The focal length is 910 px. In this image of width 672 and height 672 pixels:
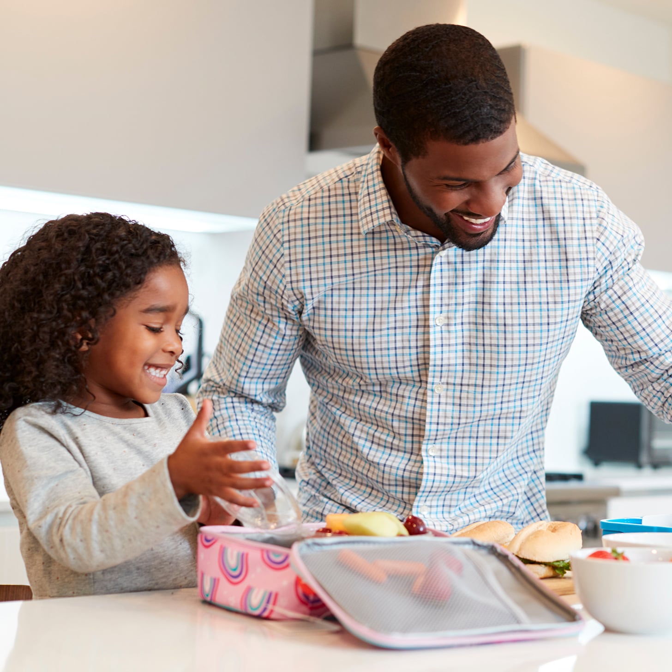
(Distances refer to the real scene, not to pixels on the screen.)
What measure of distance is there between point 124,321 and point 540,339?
0.60 m

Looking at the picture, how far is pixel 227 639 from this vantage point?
720 mm

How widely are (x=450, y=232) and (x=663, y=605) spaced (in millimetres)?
589

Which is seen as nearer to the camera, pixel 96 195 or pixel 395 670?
pixel 395 670

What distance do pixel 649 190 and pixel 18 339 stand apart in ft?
8.96

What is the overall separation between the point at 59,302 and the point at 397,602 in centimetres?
59

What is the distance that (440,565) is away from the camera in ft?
2.40

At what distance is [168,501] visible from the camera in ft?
2.73

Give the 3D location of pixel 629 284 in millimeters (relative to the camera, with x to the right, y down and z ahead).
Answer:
(438, -78, 1364)

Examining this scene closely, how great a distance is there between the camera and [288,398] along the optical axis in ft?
10.3

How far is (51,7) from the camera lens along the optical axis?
2.06 metres

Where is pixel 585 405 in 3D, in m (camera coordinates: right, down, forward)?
(1.11, 0.31, 4.07)

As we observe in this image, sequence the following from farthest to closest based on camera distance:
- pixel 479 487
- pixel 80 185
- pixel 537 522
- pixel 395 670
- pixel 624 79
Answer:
pixel 624 79 > pixel 80 185 > pixel 479 487 > pixel 537 522 > pixel 395 670

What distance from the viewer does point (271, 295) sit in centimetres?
138

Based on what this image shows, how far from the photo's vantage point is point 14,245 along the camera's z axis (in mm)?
2350

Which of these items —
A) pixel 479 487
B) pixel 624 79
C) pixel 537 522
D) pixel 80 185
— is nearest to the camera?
pixel 537 522

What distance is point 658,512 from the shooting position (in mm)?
3117

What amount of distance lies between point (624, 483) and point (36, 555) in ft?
8.10

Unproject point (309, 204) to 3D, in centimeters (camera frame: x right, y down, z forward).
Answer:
(-4, -20, 137)

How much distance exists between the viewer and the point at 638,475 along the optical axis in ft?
11.7

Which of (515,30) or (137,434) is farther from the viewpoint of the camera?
(515,30)

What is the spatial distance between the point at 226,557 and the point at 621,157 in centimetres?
278
